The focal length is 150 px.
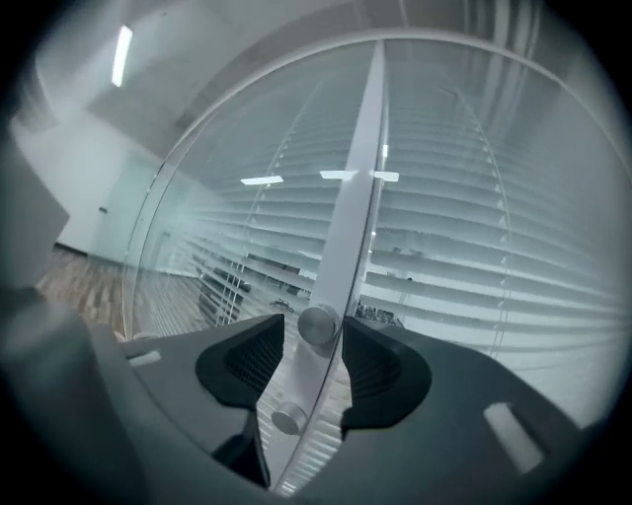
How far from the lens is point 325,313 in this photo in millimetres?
99

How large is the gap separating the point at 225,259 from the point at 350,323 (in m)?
0.22

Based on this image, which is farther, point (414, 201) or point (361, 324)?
point (414, 201)

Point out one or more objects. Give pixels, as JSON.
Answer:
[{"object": "white frame post", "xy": [358, 186]}]

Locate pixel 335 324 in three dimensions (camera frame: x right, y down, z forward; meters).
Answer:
(0.013, 0.054, 0.097)

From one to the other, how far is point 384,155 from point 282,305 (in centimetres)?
20.8

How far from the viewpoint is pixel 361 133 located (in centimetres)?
13.0

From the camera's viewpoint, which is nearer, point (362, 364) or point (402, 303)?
point (362, 364)

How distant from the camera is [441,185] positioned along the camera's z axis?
0.365 feet

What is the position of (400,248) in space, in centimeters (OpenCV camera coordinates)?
(7.5, 0.0, 12.2)

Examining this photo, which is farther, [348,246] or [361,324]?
[348,246]

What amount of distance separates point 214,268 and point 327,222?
212mm

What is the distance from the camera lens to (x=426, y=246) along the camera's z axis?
0.11 meters

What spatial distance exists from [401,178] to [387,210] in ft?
0.13

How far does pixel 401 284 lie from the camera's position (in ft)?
0.38

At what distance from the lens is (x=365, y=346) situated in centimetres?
6.8

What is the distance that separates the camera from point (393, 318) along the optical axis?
112mm

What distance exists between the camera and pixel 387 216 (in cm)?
13.2
